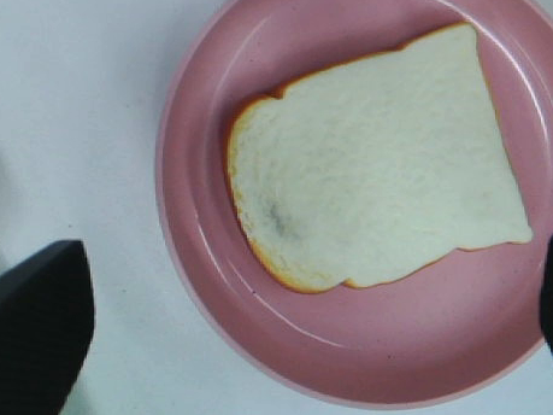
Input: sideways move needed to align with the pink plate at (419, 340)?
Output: right by 2.1 in
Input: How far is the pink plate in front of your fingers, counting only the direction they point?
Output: 5.3 in
